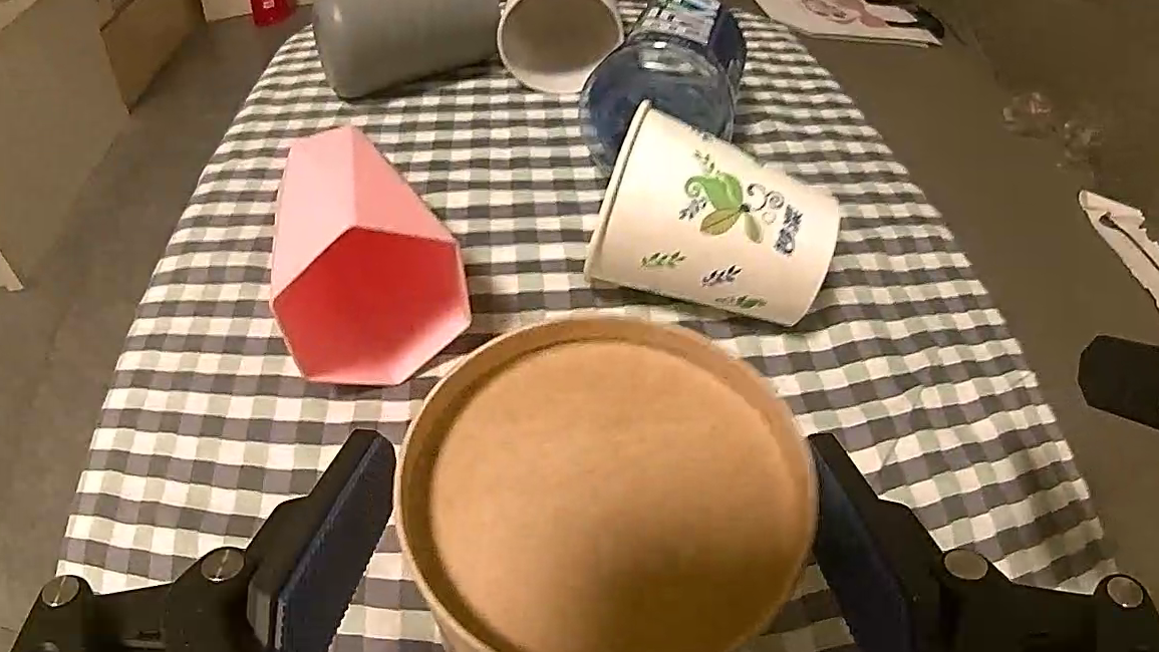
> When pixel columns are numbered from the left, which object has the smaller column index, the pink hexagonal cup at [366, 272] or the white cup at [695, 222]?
the pink hexagonal cup
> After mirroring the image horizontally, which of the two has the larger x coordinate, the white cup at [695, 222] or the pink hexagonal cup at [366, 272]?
the pink hexagonal cup
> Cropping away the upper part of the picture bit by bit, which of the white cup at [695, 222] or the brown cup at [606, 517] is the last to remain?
the brown cup
